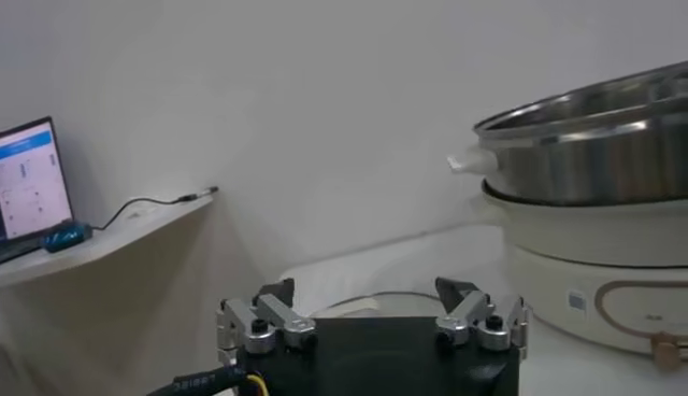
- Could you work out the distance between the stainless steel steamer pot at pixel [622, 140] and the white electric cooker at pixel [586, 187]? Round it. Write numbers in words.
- Four centimetres.
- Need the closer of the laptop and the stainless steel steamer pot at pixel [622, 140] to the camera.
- The stainless steel steamer pot.
